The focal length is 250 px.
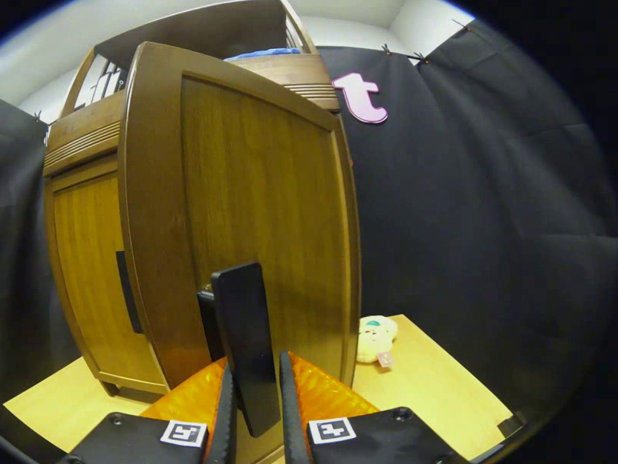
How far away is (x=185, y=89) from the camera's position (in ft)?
0.422

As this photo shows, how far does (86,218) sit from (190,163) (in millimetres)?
295

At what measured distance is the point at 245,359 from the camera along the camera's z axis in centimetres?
10.9

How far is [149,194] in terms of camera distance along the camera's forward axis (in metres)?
0.108

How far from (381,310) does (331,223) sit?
80.2cm

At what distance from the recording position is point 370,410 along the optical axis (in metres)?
0.073

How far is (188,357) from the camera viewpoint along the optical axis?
119 millimetres

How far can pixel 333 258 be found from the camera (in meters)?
0.288

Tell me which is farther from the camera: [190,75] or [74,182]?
[74,182]

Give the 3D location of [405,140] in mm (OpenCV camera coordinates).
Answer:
(428, -437, 918)

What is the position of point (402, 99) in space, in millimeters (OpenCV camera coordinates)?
(470, -689, 916)

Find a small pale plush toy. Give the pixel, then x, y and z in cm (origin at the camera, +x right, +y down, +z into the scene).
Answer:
(376, 340), at (21.8, 35.2, 64.4)

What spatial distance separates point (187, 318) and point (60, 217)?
0.371 meters

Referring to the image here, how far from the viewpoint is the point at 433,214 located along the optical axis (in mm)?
926

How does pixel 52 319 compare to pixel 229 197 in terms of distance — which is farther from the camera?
pixel 52 319

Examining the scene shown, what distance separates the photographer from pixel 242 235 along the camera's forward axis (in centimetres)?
16.7

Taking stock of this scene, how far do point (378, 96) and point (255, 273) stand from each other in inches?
44.24

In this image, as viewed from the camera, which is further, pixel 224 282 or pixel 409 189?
pixel 409 189
